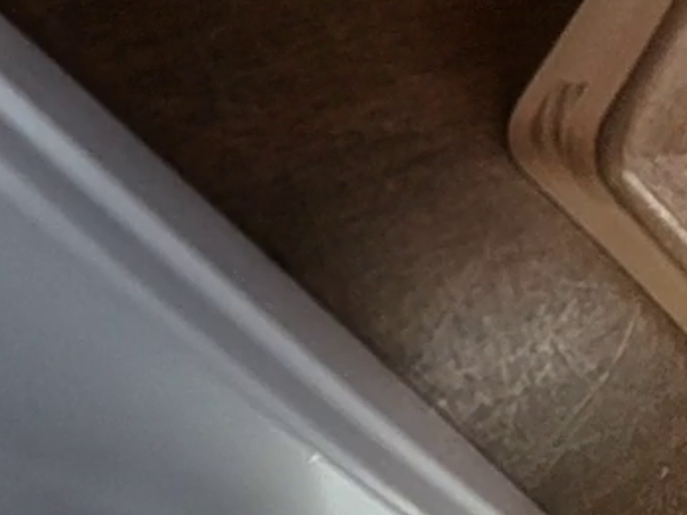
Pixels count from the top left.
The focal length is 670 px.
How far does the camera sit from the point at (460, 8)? roughly 89 mm
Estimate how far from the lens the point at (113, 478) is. roughly 88 mm
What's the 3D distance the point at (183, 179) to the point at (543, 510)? roughly 88 mm
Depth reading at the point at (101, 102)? roughly 78 mm
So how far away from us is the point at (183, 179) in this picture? roughly 84 mm
